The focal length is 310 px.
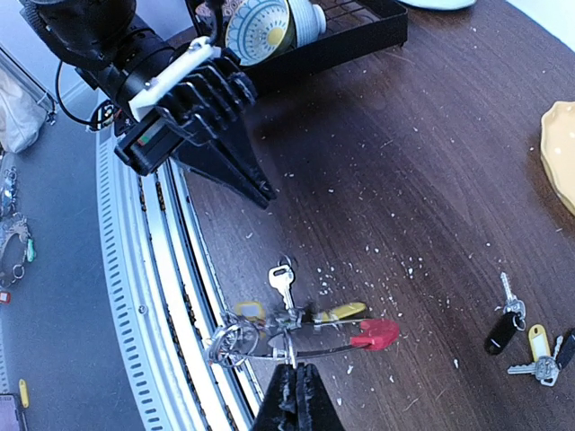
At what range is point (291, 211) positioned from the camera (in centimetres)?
33.3

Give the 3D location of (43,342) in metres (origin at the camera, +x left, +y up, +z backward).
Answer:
(0.383, -0.201, -0.333)

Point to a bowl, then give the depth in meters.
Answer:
(265,27), 0.412 meters

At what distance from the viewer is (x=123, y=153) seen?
0.169 m

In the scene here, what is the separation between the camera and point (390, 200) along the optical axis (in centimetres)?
31.3

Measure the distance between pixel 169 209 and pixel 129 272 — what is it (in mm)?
97

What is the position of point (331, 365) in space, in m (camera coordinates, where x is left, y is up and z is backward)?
(-0.038, -0.144, -0.263)

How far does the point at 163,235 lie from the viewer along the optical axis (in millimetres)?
358

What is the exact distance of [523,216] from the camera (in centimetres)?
27.1

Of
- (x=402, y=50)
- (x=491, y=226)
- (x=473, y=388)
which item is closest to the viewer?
(x=473, y=388)

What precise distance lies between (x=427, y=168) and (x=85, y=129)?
1.948 feet

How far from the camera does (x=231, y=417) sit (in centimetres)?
26.2

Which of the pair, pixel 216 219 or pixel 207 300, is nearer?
pixel 207 300

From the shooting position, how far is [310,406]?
2.60 inches

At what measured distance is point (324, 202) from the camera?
1.078 feet

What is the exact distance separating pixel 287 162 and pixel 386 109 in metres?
0.143

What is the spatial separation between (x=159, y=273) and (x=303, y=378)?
30.7cm

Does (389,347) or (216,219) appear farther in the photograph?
(216,219)
